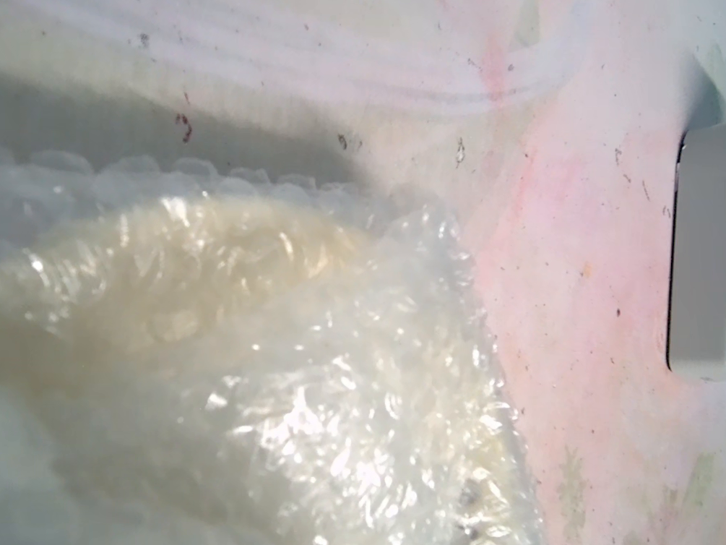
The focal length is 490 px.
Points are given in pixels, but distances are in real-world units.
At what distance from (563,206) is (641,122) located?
76 millimetres

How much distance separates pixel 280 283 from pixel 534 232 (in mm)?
106

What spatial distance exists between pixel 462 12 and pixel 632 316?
145 mm

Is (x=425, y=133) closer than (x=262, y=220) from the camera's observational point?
No

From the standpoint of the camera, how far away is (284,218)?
108 millimetres

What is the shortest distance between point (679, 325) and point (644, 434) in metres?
0.052

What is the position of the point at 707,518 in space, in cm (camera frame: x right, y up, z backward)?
(19.3, -13.2, -28.5)

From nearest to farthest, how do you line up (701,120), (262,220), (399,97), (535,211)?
(262,220) → (399,97) → (535,211) → (701,120)

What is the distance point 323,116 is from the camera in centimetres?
12.0

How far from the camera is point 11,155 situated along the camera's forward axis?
3.02 inches

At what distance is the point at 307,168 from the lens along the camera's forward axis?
0.377ft

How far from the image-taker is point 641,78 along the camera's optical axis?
0.779ft

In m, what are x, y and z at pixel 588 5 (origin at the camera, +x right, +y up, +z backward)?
(0.084, 0.094, -0.208)

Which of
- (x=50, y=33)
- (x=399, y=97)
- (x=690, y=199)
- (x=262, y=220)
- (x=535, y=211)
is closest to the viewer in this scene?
(x=50, y=33)

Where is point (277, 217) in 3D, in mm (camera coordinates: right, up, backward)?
(-19, 11, -106)

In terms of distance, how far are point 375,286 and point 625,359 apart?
0.152 metres

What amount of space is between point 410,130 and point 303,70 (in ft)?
0.117

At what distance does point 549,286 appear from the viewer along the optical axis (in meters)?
0.184

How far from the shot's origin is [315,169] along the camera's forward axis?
0.116m

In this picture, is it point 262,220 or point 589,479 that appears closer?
point 262,220

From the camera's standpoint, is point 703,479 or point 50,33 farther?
point 703,479

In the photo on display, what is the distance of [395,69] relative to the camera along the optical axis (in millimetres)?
137

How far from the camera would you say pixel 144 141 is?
0.091m
